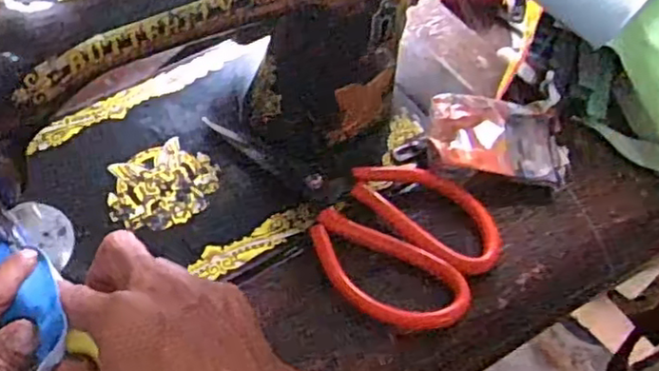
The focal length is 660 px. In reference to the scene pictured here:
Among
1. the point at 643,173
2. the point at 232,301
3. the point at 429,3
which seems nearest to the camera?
the point at 232,301

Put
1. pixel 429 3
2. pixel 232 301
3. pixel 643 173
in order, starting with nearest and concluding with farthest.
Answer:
1. pixel 232 301
2. pixel 643 173
3. pixel 429 3

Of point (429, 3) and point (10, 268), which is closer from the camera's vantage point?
point (10, 268)

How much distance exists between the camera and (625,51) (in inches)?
18.47

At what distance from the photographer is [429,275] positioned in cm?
40.4

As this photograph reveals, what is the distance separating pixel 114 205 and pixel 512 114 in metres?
0.274

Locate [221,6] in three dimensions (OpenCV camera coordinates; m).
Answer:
(-0.053, -0.085, 0.310)

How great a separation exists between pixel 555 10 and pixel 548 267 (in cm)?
17.8

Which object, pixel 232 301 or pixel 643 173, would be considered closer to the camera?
pixel 232 301

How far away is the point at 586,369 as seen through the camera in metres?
1.109

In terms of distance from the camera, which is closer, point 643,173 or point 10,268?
point 10,268

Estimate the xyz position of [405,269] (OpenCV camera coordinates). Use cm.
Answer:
(4.3, 5.1, 41.0)

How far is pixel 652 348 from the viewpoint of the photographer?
1.121 m

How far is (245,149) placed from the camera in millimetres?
451

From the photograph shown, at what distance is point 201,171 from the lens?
0.440 metres

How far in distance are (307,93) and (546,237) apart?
0.571 ft

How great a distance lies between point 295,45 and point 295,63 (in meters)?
0.011

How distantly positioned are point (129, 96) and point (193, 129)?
5.8cm

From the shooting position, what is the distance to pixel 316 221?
1.397 ft

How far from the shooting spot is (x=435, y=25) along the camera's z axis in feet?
1.784

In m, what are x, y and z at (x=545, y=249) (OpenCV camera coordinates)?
(0.130, 0.040, 0.431)

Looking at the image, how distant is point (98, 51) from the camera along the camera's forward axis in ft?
0.952

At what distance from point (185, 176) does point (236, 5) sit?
0.512 feet
